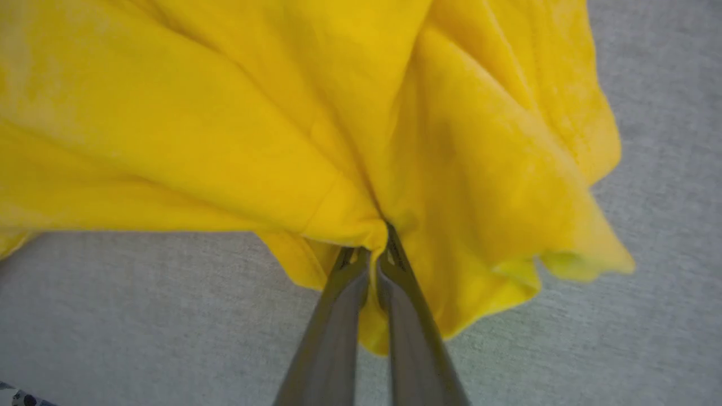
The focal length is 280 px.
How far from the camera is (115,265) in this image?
106 mm

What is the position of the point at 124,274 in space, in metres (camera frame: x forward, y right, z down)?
(0.105, -0.091, 0.028)

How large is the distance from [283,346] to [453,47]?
0.376ft

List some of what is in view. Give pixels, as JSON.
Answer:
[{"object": "T-shirt", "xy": [282, 113]}]

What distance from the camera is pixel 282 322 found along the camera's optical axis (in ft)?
0.325

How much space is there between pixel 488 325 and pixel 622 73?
9.3cm

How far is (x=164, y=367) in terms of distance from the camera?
102 mm

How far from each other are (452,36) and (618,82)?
0.185ft

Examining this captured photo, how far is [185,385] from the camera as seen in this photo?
0.102m

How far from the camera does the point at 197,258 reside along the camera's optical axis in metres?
0.102

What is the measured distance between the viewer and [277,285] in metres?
0.100

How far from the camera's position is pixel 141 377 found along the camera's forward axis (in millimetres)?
104

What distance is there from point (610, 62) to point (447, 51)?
5.4 cm

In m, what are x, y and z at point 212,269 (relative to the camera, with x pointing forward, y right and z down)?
(0.102, -0.054, 0.025)

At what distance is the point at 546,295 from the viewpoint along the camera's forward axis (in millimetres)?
93
